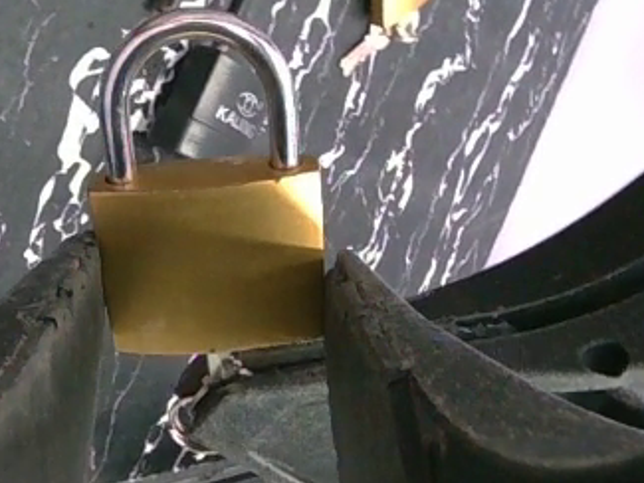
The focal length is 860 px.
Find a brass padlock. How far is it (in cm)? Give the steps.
Location: (209, 224)
Edges: (197, 11), (213, 351)
Apparent span = √((213 − 197)² + (351 − 11)²) = 340 px
Real span ≈ 5.6 cm
Distance from the camera = focal length × real span ÷ apparent span = 860 × 5.6 ÷ 340 = 14.2 cm
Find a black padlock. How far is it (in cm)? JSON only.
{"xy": [209, 113], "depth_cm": 36.3}
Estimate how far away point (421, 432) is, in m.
0.08
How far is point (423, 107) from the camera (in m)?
0.56
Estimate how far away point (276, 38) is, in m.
0.42
